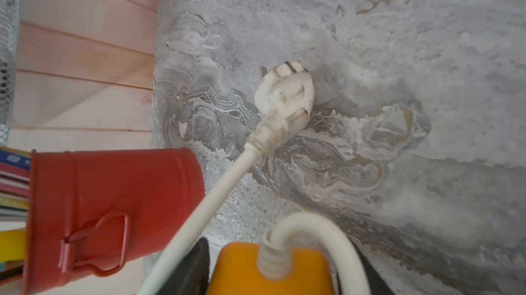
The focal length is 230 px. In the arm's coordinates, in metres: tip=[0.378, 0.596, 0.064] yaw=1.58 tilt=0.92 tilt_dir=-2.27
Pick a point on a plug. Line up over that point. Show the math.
Plug: pixel (284, 93)
Spot straight below the gripper: (276, 249)
Offset right in the picture ≈ -0.010 m (as if seen from straight overhead; perspective puts the point's pixel right of the landing spot)
Offset up in the picture ≈ 0.066 m
Picture right, in the arm's axes = (cos(yaw), sin(yaw)) = (cos(1.58), sin(1.58)) = (-0.009, 1.000)
Picture up, in the arm's axes = (-sin(yaw), cos(yaw)) = (-1.000, -0.009)
Move = offset right × picture right + offset up × picture up = -0.010 × (-0.009, 1.000) + 0.066 × (-1.000, -0.009) = (-0.066, -0.011) m
Goal = tip + move = (0.378, 0.596) + (-0.066, -0.011) = (0.312, 0.585) m
Distance to move = √((-0.066)² + (-0.011)²) = 0.067 m
Already lined up (within 0.02 m)? 0.067 ≥ 0.02, so no
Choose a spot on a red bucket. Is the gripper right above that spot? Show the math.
Red bucket: pixel (104, 209)
Spot straight below the gripper: (276, 249)
Offset right in the picture ≈ -0.129 m
Offset up in the picture ≈ -0.003 m
Picture right, in the arm's axes = (cos(yaw), sin(yaw)) = (cos(1.58), sin(1.58)) = (-0.009, 1.000)
Picture up, in the arm's axes = (-sin(yaw), cos(yaw)) = (-1.000, -0.009)
Move = offset right × picture right + offset up × picture up = -0.129 × (-0.009, 1.000) + (-0.003) × (-1.000, -0.009) = (0.004, -0.129) m
Goal = tip + move = (0.378, 0.596) + (0.004, -0.129) = (0.382, 0.467) m
Distance to move = √(0.004² + (-0.129)²) = 0.129 m
Lined up (within 0.02 m)? 0.129 ≥ 0.02, so no
